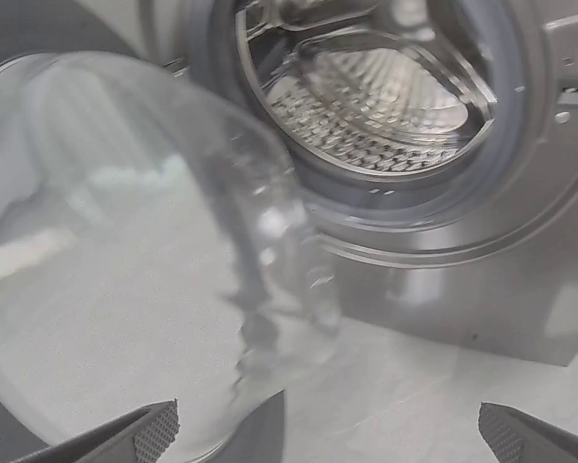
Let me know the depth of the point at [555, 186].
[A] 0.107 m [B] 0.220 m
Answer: B
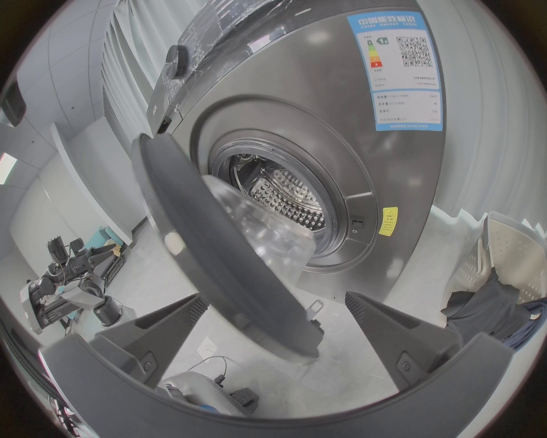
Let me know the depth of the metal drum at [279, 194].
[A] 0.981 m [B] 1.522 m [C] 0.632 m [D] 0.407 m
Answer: C
